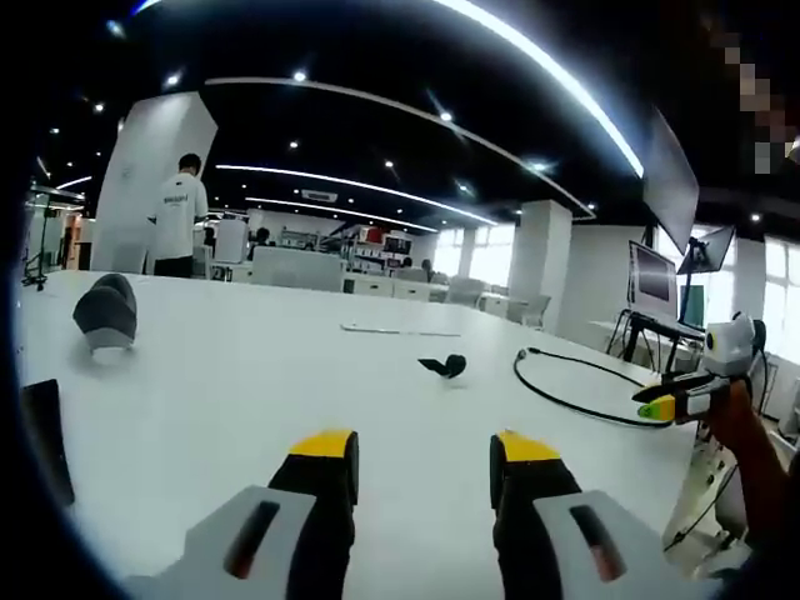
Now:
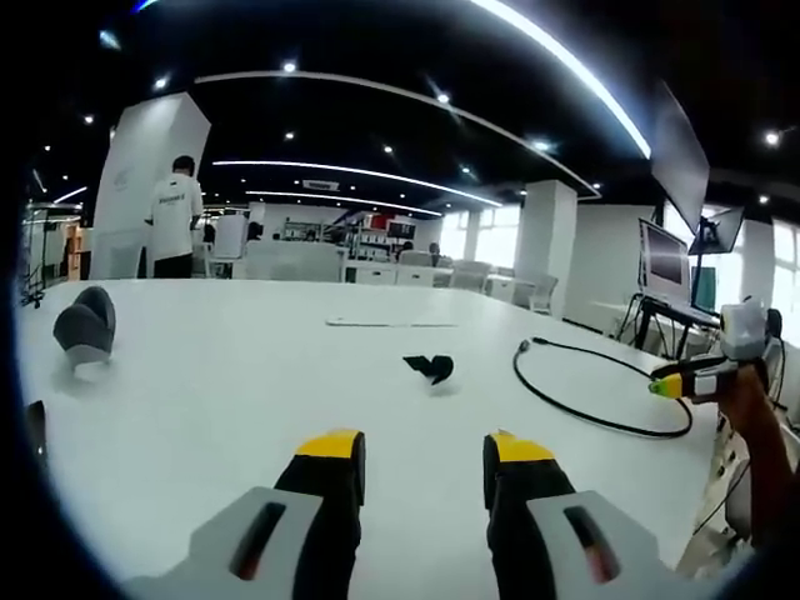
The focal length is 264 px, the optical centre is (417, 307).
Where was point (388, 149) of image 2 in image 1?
[388, 164]
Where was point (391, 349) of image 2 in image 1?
[402, 353]
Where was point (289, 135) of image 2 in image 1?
[293, 144]
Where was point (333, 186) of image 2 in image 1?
[331, 198]
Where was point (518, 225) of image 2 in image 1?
[512, 244]
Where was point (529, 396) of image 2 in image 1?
[533, 398]
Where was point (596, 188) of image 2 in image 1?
[591, 208]
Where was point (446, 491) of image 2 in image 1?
[475, 460]
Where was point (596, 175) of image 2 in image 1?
[591, 196]
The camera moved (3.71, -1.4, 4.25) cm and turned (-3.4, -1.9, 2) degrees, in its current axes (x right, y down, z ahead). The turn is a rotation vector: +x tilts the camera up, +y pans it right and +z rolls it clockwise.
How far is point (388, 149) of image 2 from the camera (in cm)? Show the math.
In image 1: (388, 164)
Lens distortion: too large to triangulate
Depth by eye ≈ 379.1 cm
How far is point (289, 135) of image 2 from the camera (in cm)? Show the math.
In image 1: (293, 144)
Lens distortion: too large to triangulate
Depth by eye ≈ 299.1 cm
